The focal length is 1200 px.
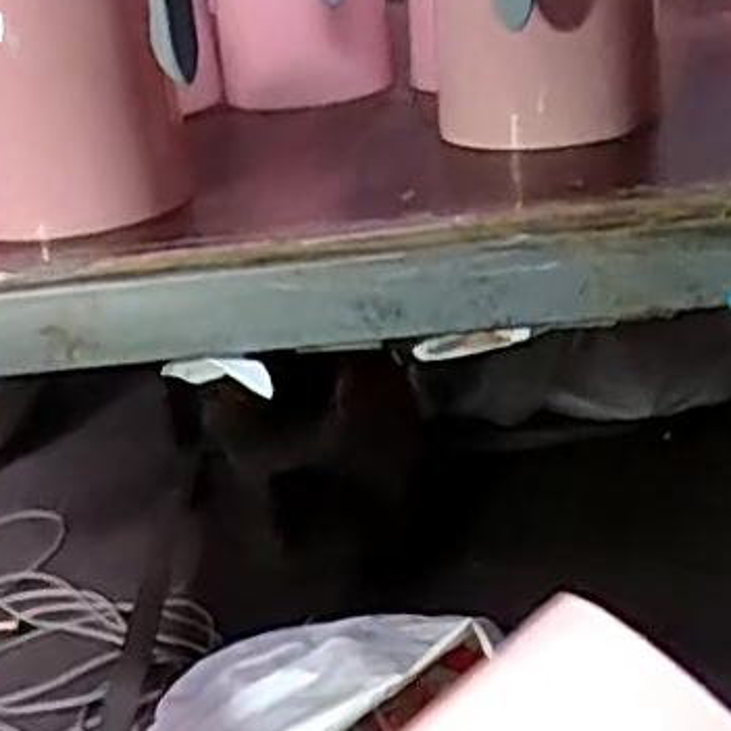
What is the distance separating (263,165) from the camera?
90.7 cm

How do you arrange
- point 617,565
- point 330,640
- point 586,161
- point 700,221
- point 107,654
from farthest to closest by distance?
1. point 617,565
2. point 107,654
3. point 330,640
4. point 586,161
5. point 700,221

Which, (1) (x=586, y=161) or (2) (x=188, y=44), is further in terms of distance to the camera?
(1) (x=586, y=161)

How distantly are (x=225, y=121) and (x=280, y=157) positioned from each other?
0.053 meters

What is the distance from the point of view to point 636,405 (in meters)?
1.622

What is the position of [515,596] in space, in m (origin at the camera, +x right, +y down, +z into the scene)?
(0.200, 0.310, 1.628)

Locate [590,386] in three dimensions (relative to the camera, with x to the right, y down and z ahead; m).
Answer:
(0.286, 0.027, 1.564)

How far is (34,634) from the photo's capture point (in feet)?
4.989

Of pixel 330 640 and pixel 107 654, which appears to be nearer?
pixel 330 640

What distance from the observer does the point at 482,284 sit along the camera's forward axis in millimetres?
621

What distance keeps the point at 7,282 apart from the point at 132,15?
17.4 cm

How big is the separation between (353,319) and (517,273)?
0.285 ft

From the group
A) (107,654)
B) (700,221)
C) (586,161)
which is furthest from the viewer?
(107,654)

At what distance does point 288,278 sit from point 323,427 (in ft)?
3.028

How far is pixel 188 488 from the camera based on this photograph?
183.0cm

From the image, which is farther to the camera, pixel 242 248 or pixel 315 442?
pixel 315 442

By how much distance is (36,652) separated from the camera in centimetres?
148.9

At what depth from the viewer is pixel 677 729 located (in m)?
0.223

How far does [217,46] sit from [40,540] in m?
0.941

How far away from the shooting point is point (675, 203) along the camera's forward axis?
60.7 centimetres

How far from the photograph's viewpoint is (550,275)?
24.33 inches

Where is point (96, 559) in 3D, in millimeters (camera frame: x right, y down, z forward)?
(-398, 287, 1754)

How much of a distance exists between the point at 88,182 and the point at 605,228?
0.972 ft
